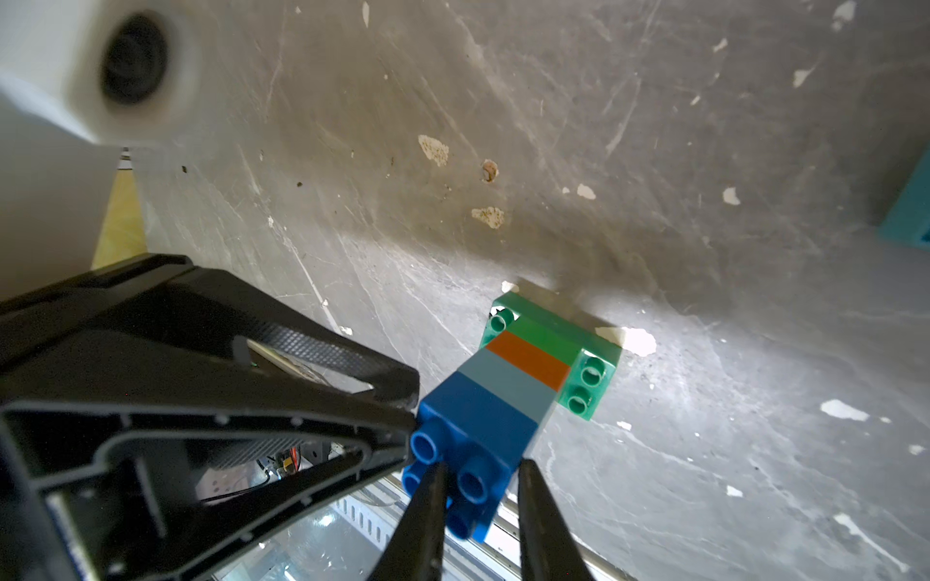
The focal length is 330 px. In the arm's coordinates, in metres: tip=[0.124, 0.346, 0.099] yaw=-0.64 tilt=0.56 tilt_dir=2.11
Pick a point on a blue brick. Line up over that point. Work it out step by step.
Blue brick: at (472, 432)
Spot straight below the gripper: (477, 478)
Offset right in the image ≈ -0.001 m
Offset up in the image ≈ 0.014 m
Image right, in the arm's axes = (cos(yaw), sin(yaw)) = (cos(-0.64), sin(-0.64)) = (0.802, -0.597)
Image up, in the arm's axes = (-sin(yaw), cos(yaw)) = (0.597, 0.802)
Move = offset right * image right + offset up * image up = -0.001 * (0.802, -0.597) + 0.014 * (0.597, 0.802) = (0.008, 0.012) m
Target = tip + move = (0.124, 0.346) + (0.008, 0.012) = (0.132, 0.358) m
Distance to move = sqrt(0.008^2 + 0.012^2) = 0.014 m
Lined up before moving (within 0.02 m)? 0.014 < 0.02, so yes
